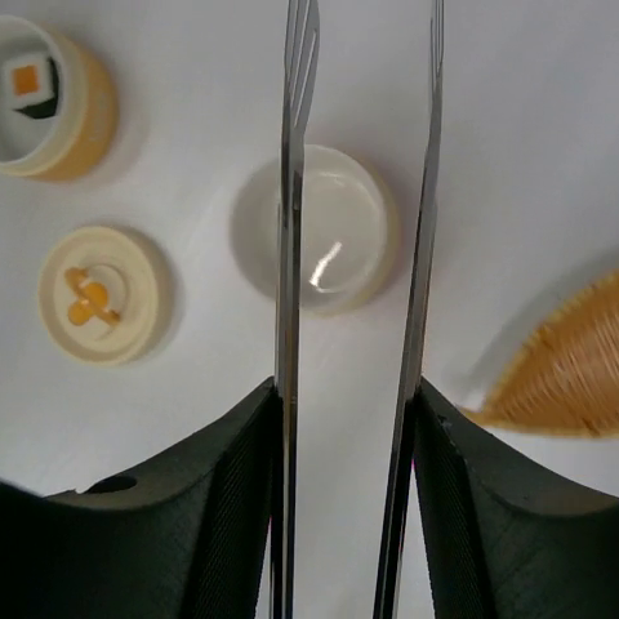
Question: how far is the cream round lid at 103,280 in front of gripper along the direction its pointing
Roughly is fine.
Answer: The remaining forward travel before the fingers are even with the cream round lid at 103,280 is 20 cm.

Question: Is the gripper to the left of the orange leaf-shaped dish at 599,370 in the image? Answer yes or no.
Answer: yes

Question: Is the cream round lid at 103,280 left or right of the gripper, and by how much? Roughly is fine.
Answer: Seen from the wrist camera, the cream round lid at 103,280 is offset from the fingertips by 20 cm to the left.

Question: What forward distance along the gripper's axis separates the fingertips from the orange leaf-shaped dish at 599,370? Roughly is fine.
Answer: The gripper's remaining advance to be level with the orange leaf-shaped dish at 599,370 is 11 cm.

